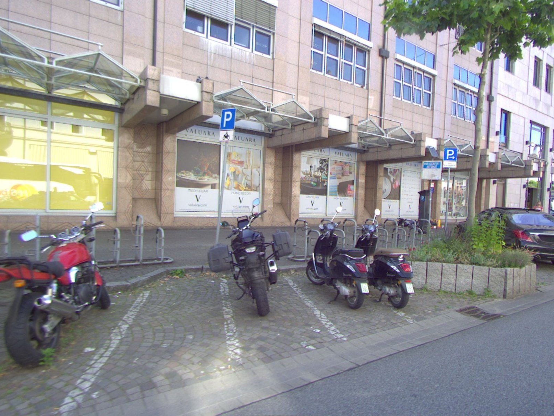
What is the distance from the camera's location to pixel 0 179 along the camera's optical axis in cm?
969

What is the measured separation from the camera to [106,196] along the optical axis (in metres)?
11.3

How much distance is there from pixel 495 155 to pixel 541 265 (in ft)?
34.8

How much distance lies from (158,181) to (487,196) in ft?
74.7

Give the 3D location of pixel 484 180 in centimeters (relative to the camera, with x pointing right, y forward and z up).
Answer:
(1476, 2424, 189)

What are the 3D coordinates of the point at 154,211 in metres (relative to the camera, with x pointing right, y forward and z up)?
(-4.14, 11.57, -0.12)

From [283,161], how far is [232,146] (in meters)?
2.65

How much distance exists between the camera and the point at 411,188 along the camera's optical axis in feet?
63.9

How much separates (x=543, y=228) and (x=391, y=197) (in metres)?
9.80

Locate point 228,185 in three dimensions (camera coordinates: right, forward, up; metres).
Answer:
(-1.85, 13.02, 0.82)

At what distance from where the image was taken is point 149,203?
463 inches

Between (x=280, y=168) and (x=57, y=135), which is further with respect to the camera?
(x=280, y=168)

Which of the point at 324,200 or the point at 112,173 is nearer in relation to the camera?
the point at 112,173

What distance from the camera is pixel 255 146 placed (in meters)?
13.6

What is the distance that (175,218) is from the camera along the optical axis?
38.6 ft

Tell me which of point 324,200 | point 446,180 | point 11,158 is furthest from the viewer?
point 446,180

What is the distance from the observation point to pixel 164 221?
1155 centimetres

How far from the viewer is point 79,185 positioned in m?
10.8

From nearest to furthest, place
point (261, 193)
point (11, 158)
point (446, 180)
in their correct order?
1. point (11, 158)
2. point (261, 193)
3. point (446, 180)

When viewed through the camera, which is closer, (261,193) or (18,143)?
(18,143)

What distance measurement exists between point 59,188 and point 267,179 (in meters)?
7.15

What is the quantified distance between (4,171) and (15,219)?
153cm

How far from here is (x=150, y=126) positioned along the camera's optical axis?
11.8 meters
